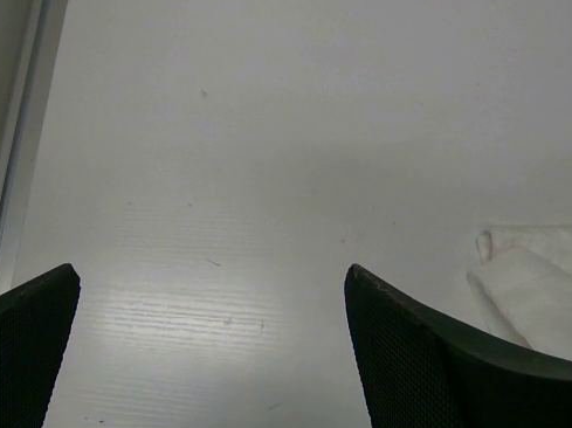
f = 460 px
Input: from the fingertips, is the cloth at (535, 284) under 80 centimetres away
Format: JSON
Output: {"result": true}
